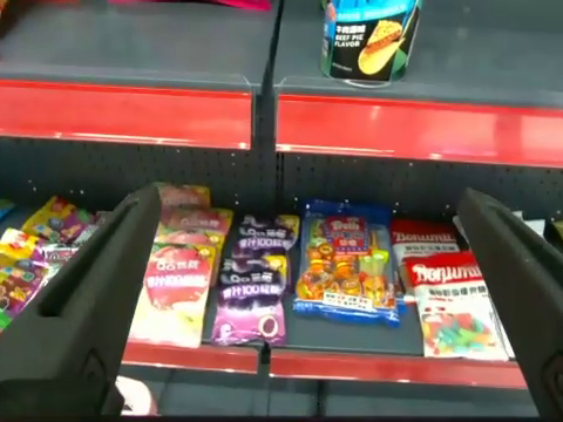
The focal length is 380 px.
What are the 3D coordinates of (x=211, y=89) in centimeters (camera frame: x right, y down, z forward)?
(-4.9, -8.6, 27.4)

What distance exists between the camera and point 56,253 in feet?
2.263

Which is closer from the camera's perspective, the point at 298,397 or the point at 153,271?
the point at 153,271

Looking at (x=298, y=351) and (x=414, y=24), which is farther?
(x=298, y=351)

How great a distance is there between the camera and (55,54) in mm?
317

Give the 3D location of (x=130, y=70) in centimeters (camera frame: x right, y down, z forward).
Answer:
(-11.1, -10.4, 28.6)

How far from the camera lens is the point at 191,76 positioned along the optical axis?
27.9 centimetres

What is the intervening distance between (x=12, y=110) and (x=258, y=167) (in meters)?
0.442

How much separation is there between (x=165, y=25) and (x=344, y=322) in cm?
46.8

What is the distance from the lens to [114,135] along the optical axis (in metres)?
0.292

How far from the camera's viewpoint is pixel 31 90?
0.291m

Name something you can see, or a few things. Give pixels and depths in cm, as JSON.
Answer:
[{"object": "patterned chip can", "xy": [370, 42], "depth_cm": 25.7}, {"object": "candy packets", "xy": [259, 281], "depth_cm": 63.7}]

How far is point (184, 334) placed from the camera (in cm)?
58.3

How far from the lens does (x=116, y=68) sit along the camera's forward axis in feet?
0.943

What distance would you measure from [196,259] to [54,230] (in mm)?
313

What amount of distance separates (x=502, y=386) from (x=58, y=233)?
2.675ft

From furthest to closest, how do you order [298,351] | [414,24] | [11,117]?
[298,351]
[11,117]
[414,24]

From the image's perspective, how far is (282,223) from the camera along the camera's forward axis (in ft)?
2.364
